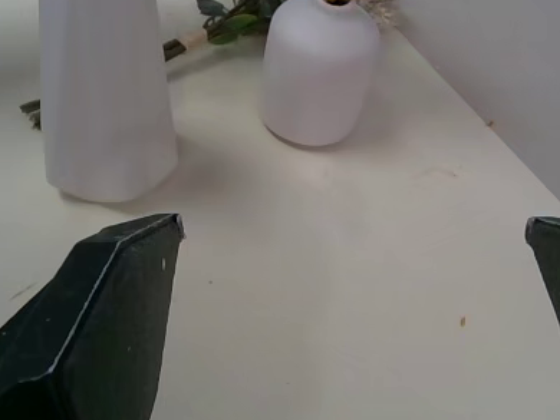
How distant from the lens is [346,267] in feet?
1.10

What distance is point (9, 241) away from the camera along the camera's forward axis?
0.31 metres

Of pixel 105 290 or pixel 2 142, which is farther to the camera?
pixel 2 142

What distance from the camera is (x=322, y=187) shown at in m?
0.37

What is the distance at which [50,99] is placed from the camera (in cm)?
28.2

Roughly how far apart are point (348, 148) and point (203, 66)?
0.406 ft

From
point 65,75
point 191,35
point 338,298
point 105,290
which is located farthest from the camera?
point 191,35

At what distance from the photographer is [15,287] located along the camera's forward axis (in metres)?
0.29

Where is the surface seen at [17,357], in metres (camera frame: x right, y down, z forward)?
(-0.027, 0.015, 0.062)

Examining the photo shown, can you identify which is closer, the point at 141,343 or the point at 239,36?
the point at 141,343

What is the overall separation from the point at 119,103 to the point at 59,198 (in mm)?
79

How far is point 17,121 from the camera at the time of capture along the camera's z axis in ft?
1.17

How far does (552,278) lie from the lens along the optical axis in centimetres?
9.4

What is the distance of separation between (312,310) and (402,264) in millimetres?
68

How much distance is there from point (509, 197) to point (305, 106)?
163 millimetres

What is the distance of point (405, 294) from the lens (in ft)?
1.09

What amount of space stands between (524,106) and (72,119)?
364 mm

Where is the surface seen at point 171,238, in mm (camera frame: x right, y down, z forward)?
(-19, 5, 103)

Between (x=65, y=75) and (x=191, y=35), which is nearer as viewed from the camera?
(x=65, y=75)

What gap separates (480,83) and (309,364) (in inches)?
12.12

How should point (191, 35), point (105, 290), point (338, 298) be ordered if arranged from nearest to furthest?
point (105, 290) → point (338, 298) → point (191, 35)

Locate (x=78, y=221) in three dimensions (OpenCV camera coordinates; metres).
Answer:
(-0.111, 0.006, 0.321)

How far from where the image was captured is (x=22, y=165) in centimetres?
33.8
